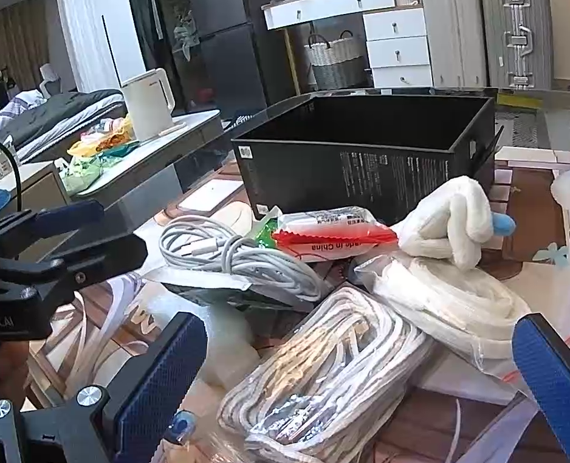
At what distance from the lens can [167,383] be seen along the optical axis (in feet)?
0.28

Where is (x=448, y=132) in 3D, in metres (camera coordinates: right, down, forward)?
(0.130, -0.080, 0.272)

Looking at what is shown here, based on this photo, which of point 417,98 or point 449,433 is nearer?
point 449,433

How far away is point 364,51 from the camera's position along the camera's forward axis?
6.662 ft

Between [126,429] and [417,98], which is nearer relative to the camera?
[126,429]

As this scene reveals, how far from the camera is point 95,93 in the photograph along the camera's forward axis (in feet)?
6.26

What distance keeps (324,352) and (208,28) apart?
2647mm

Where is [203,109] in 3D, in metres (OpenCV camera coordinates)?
(-0.686, -0.964, 2.871)

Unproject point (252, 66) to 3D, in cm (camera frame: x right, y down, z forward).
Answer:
(-24.7, -106.2, 226.8)

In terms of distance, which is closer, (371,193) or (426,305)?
(426,305)

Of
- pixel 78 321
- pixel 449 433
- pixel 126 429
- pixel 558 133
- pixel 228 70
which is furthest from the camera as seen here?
pixel 228 70

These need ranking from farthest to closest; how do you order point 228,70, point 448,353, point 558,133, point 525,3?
1. point 228,70
2. point 525,3
3. point 558,133
4. point 448,353

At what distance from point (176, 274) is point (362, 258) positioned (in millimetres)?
99

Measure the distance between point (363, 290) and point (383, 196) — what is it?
0.221 ft

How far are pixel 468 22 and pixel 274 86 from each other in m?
1.31

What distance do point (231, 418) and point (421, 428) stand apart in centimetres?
8.2

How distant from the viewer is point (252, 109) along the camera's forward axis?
8.167 feet

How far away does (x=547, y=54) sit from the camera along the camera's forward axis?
1298 mm

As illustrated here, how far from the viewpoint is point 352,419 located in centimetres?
12.8

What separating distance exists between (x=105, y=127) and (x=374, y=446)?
4.797 ft

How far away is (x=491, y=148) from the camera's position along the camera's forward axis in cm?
22.9

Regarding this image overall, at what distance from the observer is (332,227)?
0.623ft

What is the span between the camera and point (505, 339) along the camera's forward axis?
5.35 inches
